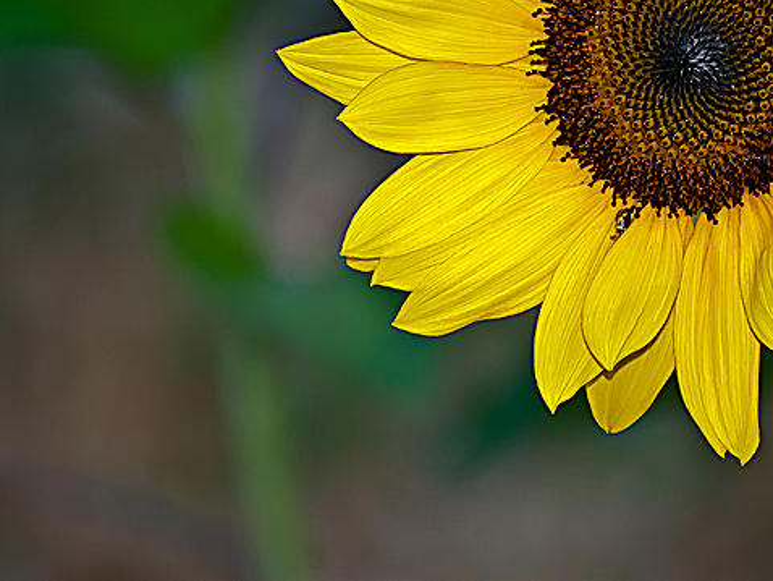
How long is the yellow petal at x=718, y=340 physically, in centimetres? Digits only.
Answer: 3.9
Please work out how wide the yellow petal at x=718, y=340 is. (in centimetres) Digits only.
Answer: 1.4
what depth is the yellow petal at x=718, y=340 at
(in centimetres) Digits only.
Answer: 35.3
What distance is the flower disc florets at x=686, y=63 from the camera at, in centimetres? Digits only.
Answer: 37.6
